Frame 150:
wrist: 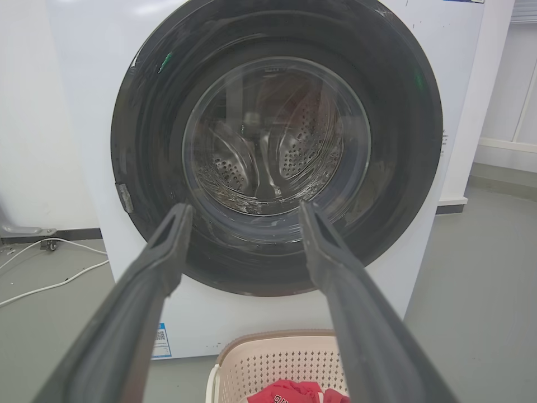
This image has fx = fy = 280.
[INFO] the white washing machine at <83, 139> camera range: 15.2 in
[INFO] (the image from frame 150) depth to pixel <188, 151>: 17.1 in
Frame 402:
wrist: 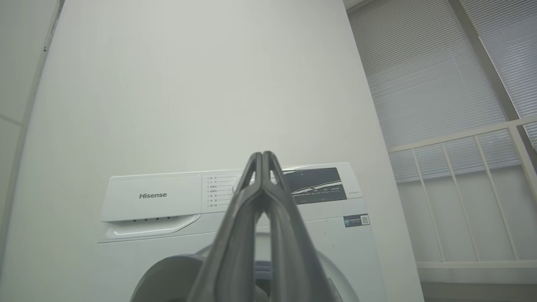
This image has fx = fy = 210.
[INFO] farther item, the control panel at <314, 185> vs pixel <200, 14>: pixel <200, 14>
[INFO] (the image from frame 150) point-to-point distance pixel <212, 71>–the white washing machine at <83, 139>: 8.6 in
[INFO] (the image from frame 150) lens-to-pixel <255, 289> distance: 20.1 in
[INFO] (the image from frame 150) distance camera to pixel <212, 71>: 14.5 in
